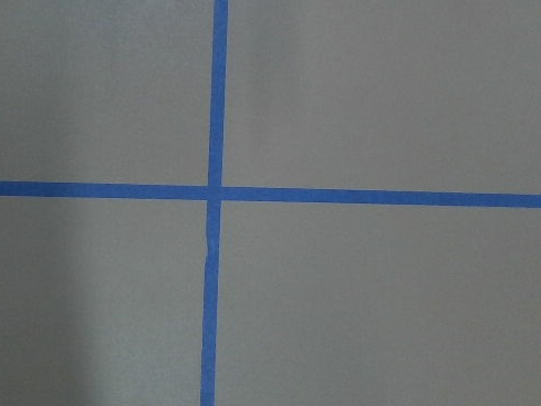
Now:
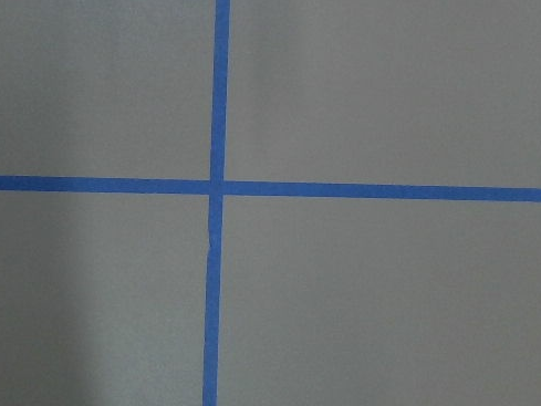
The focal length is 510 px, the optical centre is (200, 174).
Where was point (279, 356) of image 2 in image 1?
[276, 361]
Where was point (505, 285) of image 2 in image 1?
[500, 291]
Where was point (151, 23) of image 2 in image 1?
[150, 31]
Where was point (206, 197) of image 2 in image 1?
[204, 202]
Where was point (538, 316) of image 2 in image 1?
[533, 321]
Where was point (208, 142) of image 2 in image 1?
[206, 148]
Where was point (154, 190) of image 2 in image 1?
[152, 196]
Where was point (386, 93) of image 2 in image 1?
[382, 100]
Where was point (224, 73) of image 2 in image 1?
[222, 80]
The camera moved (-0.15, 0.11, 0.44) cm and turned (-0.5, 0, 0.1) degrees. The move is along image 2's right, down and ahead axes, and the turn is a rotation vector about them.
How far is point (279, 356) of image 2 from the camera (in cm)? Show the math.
Match in image 1: (276, 361)
Lens distortion: small
Corrected for the turn = (276, 361) rotated by (0.5, 0, -0.1) degrees = (276, 356)
Parallax in x = 276 - 279 = -3 px, too small to triangulate
Depth ~ 37.2 cm
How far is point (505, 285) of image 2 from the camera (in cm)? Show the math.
Match in image 1: (500, 291)
Lens distortion: small
Corrected for the turn = (500, 291) rotated by (0.5, 0, -0.1) degrees = (500, 286)
Parallax in x = 500 - 505 = -5 px, too small to triangulate
Depth ~ 38.9 cm
